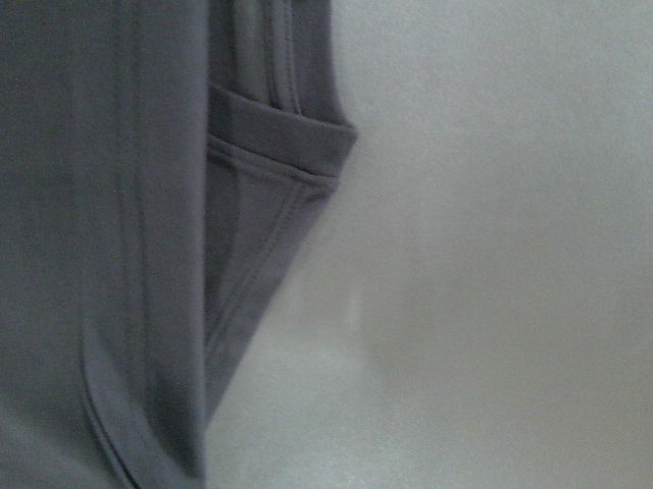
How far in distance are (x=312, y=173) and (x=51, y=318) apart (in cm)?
10.6

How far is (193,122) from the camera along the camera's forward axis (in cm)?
15.9

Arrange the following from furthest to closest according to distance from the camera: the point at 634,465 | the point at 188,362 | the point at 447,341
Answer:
the point at 634,465 > the point at 447,341 > the point at 188,362

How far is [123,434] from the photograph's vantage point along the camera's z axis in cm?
17.5

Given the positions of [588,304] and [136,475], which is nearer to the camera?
[136,475]

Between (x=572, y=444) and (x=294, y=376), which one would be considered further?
(x=572, y=444)

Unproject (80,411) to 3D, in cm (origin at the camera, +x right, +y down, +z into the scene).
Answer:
(-9.1, 6.2, 17.3)

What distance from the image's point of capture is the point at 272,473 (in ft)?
0.62

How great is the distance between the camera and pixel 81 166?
158mm

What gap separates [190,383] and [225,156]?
0.08 metres

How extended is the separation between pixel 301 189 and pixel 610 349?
15.3 centimetres

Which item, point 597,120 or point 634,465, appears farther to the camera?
point 634,465

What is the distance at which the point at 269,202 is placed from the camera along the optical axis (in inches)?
6.73

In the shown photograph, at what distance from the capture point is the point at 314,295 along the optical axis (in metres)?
0.18

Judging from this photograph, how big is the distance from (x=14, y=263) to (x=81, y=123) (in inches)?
2.10

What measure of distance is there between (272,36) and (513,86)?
0.306 feet

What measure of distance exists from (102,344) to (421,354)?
0.12 meters

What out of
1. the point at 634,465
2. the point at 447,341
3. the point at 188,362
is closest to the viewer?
the point at 188,362

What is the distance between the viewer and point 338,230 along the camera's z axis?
0.18 metres

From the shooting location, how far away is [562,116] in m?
0.19

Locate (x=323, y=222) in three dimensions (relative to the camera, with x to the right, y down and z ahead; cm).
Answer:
(-0.1, -0.8, 17.7)

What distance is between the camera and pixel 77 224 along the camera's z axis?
16.2 centimetres

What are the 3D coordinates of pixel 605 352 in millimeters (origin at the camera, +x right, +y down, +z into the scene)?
(122, 48, 206)
